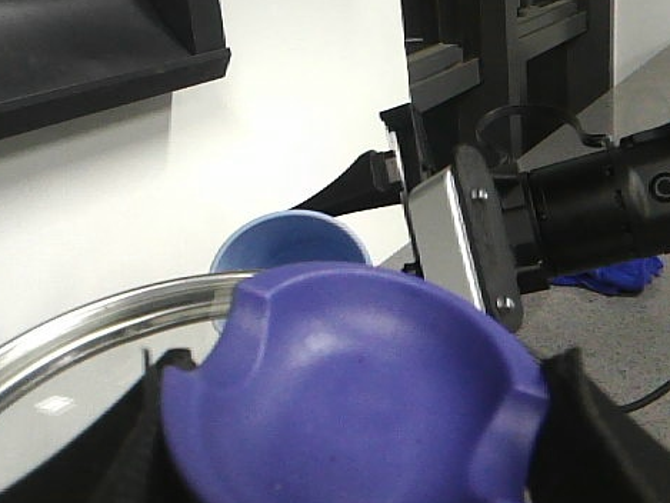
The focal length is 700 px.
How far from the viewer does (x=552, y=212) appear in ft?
1.057

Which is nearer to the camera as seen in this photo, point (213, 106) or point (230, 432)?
point (230, 432)

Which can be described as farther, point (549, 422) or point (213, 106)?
point (213, 106)

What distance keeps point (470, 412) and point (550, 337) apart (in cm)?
63.1

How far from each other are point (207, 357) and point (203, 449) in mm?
18

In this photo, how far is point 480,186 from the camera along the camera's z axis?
28.4 centimetres

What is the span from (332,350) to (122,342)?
10.4 cm

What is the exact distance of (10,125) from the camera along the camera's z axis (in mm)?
435

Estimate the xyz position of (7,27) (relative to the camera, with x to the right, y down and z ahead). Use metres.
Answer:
(-0.206, -0.142, 0.452)

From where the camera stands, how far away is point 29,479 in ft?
0.265

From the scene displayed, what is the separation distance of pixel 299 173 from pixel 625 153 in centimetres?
47.6

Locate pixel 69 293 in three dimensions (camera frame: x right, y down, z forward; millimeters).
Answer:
(-203, 31, 558)

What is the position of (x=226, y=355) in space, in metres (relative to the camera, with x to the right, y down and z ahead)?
(-0.018, 0.017, 0.120)

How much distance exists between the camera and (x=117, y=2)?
51.5 cm

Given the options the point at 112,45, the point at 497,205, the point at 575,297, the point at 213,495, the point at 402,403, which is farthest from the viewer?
the point at 575,297

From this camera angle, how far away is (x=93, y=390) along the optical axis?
9.7cm

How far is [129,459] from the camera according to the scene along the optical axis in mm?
102

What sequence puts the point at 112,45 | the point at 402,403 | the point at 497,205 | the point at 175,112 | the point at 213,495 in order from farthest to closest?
the point at 175,112 > the point at 112,45 > the point at 497,205 > the point at 402,403 > the point at 213,495

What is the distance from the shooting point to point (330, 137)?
797 mm

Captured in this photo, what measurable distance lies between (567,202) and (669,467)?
9.56 inches

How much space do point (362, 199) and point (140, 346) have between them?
18.2cm

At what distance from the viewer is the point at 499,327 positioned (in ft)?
0.409
